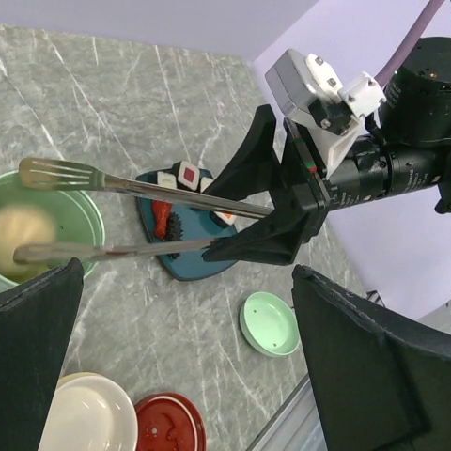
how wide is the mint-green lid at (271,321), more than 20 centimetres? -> No.
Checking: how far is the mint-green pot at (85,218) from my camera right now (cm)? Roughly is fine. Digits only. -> 34
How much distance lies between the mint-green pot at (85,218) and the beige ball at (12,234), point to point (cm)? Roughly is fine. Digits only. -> 6
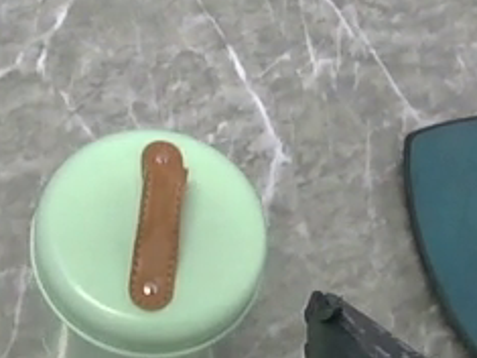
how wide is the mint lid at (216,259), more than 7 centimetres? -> Yes.
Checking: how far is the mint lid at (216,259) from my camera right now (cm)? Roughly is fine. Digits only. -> 36
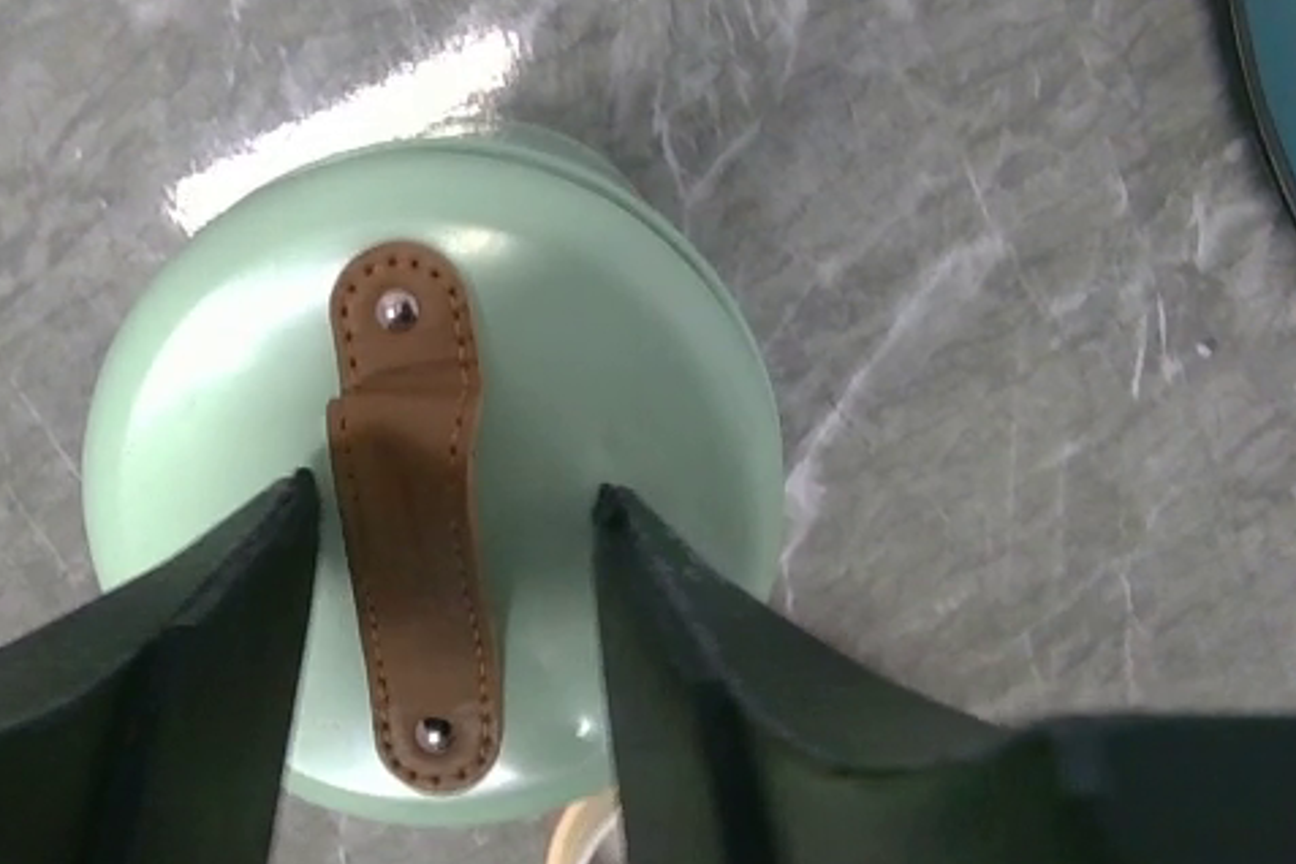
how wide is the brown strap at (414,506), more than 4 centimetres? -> No.
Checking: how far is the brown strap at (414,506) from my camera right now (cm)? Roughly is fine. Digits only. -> 14
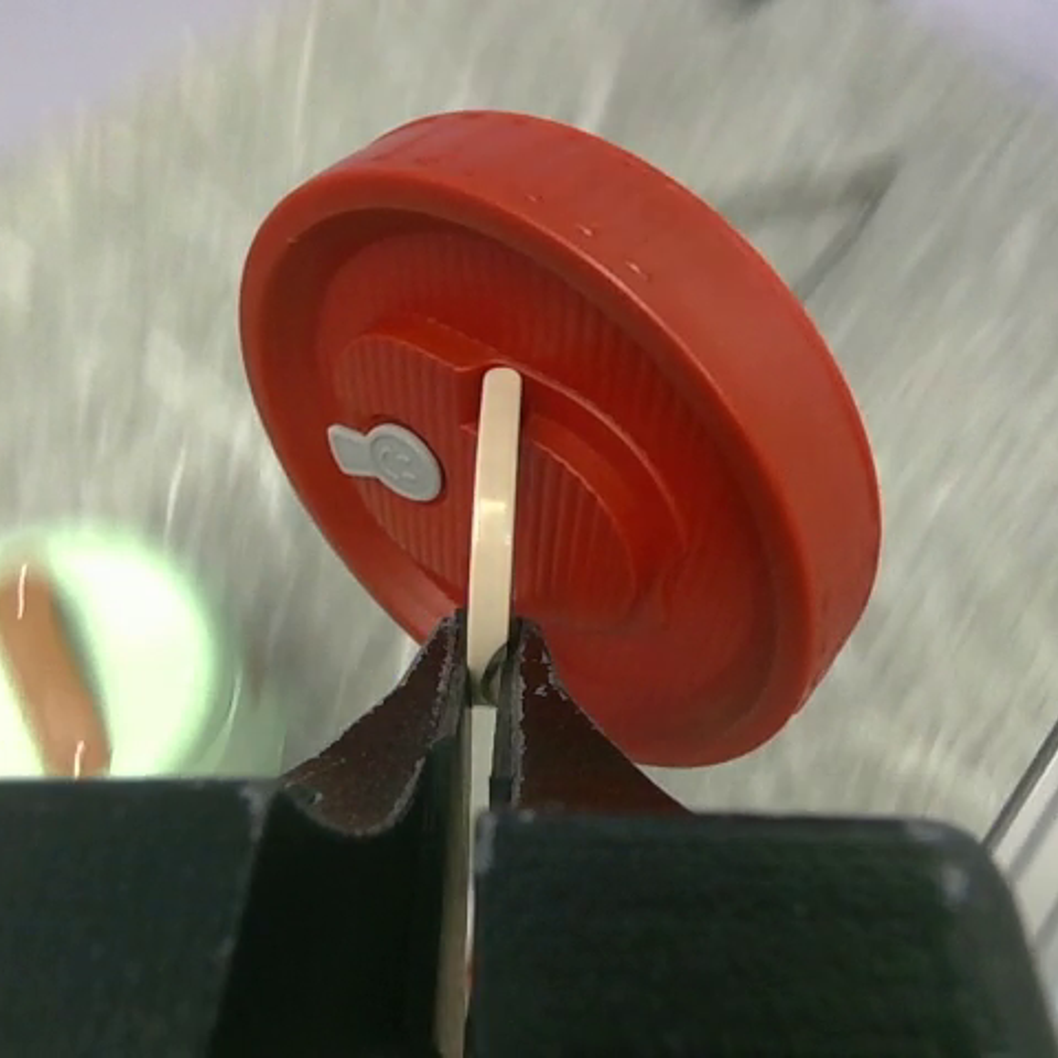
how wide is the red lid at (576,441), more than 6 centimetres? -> Yes.
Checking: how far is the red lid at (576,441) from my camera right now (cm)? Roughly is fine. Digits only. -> 13
